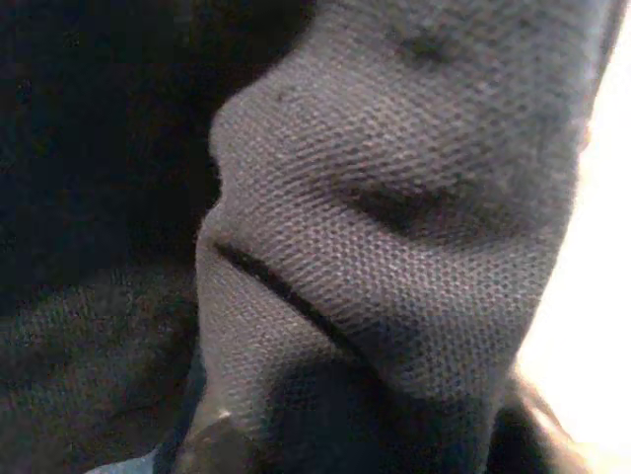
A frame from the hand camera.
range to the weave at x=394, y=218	5.5 centimetres
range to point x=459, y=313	5.4 centimetres
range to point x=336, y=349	5.7 centimetres
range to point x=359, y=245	5.5 centimetres
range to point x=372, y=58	5.3 centimetres
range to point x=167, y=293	7.5 centimetres
